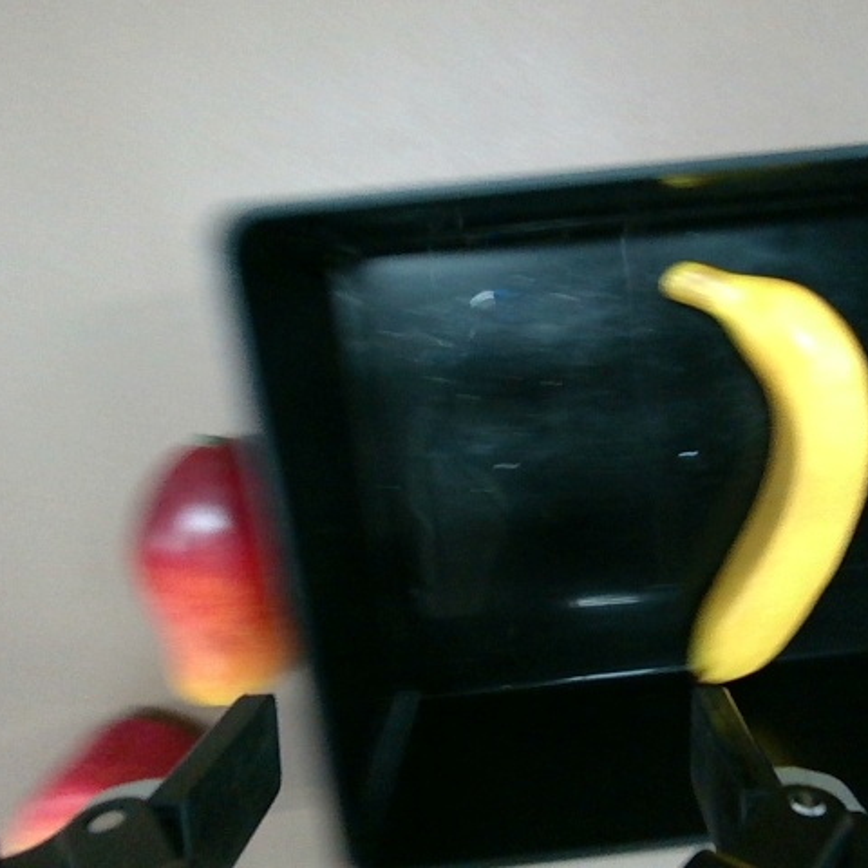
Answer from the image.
With pixel x growing to the right, is the gripper's x-coordinate larger or smaller than the apple at (212, 570)'s in the camera image?
=> larger
If the apple at (212, 570) were pushed directly away from the centre of the photo, which way would it move in the image, right or left?
=> left
